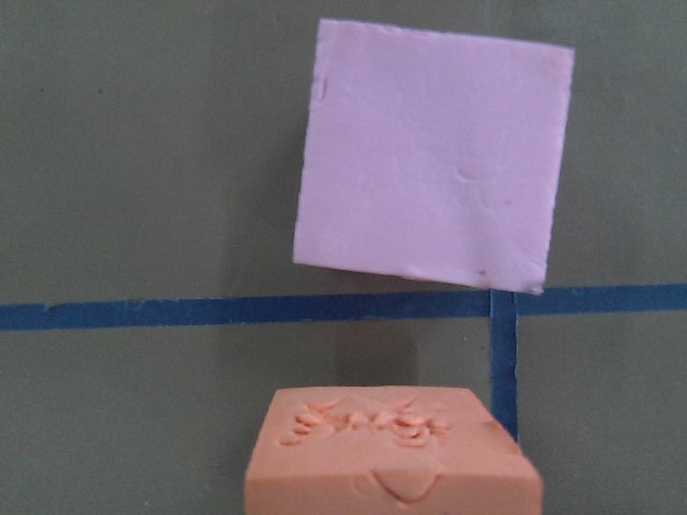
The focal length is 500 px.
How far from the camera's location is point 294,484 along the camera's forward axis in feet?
0.33

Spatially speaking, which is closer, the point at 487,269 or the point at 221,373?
the point at 487,269

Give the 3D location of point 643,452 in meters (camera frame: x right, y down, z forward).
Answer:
(0.111, 0.071, 0.184)

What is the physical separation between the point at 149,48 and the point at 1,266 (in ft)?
0.31

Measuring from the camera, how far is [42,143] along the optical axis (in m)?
0.18

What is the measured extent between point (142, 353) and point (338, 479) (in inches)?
4.27

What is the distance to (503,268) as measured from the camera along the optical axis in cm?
12.1

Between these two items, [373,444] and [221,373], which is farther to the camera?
[221,373]

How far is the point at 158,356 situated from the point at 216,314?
26 mm

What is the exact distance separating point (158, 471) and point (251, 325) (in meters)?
0.07

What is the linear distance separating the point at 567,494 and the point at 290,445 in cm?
12.7

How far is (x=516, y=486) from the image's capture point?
0.336ft

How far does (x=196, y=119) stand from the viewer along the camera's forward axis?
0.584 ft

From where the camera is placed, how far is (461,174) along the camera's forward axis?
0.12 metres

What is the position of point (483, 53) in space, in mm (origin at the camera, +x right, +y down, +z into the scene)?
(33, -49, 119)

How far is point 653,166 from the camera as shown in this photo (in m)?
0.18

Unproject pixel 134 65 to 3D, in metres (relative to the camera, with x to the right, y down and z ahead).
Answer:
(-0.074, -0.069, 0.177)

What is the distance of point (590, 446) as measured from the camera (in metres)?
0.18

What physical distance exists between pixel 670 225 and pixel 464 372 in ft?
0.30

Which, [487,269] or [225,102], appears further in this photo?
[225,102]

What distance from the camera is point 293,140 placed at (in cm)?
17.8
